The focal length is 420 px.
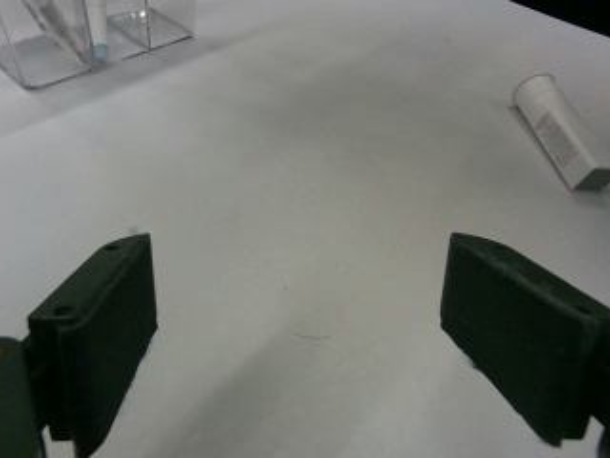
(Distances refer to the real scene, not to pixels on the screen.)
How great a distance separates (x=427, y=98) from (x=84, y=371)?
28.9cm

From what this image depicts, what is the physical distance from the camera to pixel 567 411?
7.3 centimetres

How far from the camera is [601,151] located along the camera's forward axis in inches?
9.84

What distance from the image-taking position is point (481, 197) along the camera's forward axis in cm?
23.7

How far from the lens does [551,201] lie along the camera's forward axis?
0.808 ft

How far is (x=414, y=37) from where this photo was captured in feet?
1.19

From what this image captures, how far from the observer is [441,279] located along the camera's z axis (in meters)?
0.19

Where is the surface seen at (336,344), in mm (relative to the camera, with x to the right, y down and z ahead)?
(12, 45, 162)

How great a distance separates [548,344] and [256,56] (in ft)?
0.91

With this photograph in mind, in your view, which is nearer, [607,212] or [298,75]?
[607,212]

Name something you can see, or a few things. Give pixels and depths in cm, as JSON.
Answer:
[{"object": "white tube", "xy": [567, 132], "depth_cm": 26.0}]

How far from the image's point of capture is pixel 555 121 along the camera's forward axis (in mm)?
268

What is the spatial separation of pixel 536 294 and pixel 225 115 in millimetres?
206

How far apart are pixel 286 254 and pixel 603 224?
0.18 metres

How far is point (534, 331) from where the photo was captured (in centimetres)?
7.7

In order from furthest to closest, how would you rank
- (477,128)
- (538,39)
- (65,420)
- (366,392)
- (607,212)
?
(538,39)
(477,128)
(607,212)
(366,392)
(65,420)

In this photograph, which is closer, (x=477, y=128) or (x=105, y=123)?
(x=105, y=123)

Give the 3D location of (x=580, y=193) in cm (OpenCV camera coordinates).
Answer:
(16.0, -2.1, 25.6)
